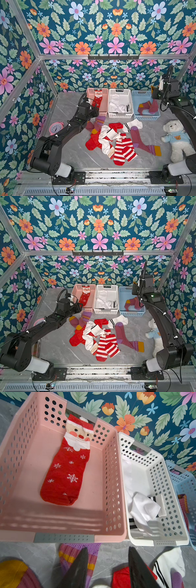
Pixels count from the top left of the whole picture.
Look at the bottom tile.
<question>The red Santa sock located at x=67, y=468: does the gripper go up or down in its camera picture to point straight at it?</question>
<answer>up</answer>
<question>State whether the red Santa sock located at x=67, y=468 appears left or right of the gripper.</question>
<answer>left</answer>
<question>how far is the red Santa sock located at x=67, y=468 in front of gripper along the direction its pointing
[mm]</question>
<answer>203 mm</answer>
